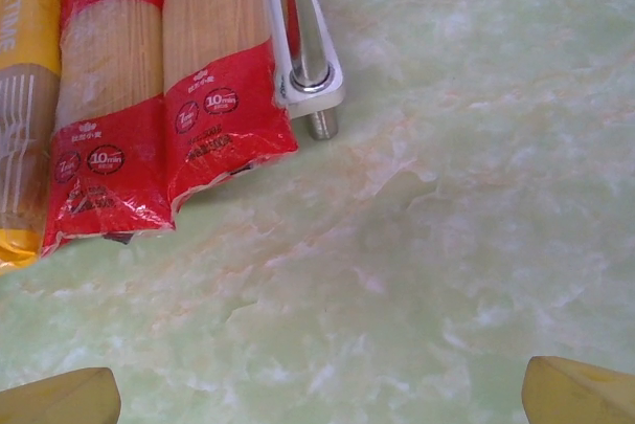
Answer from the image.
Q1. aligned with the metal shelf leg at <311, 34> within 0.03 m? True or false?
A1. false

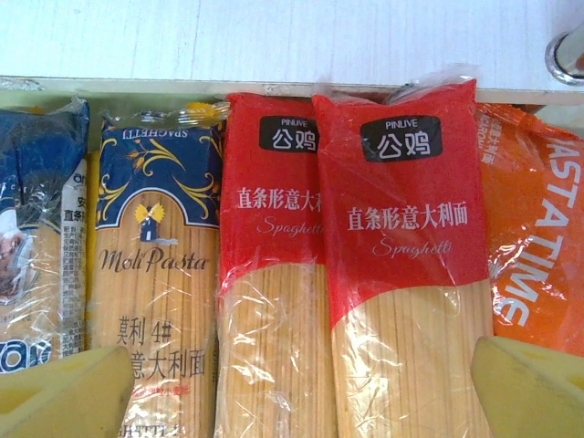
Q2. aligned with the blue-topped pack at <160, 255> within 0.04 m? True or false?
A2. false

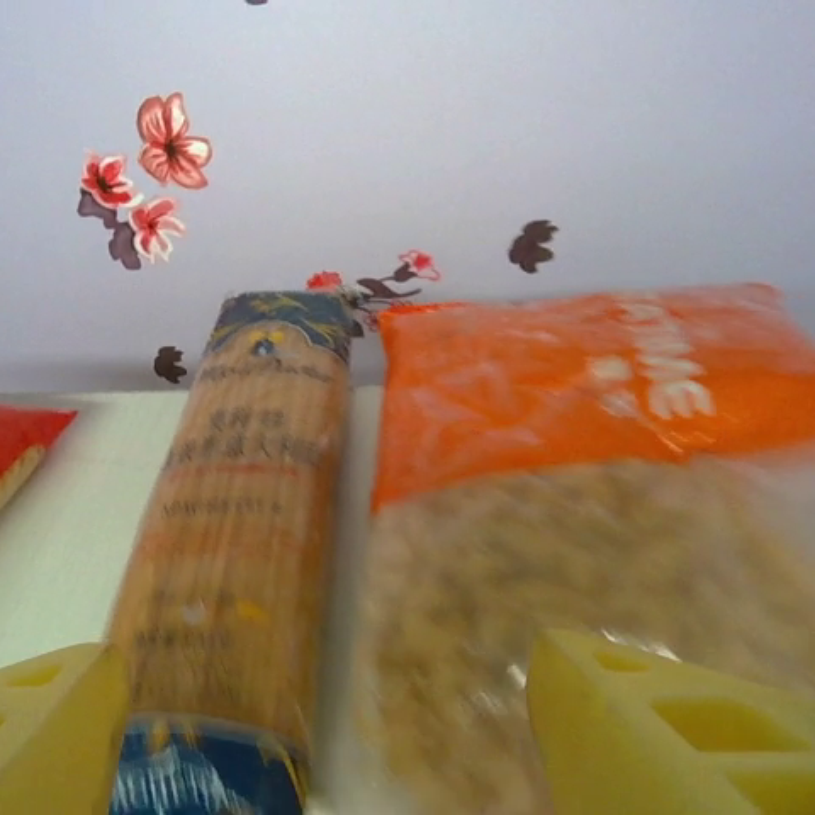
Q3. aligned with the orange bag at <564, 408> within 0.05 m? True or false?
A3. false

